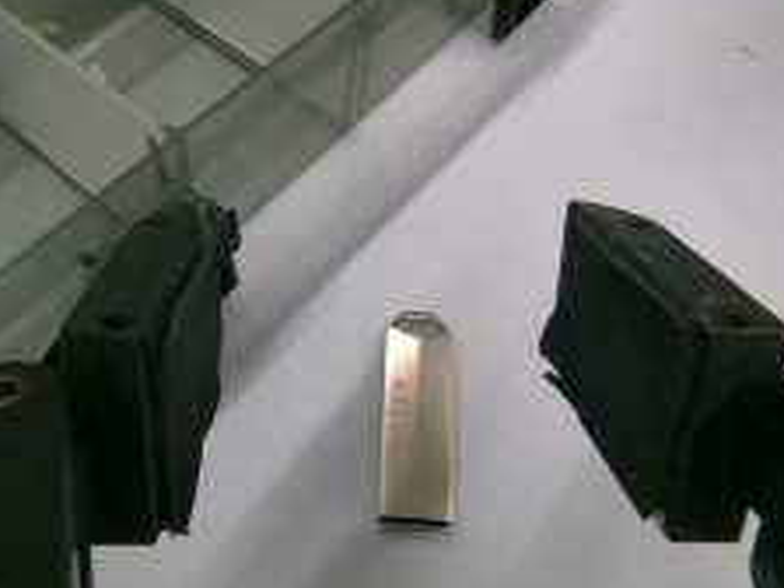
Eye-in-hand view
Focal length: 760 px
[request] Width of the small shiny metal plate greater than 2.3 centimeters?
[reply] no
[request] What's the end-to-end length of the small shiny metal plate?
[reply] 3.7 centimeters
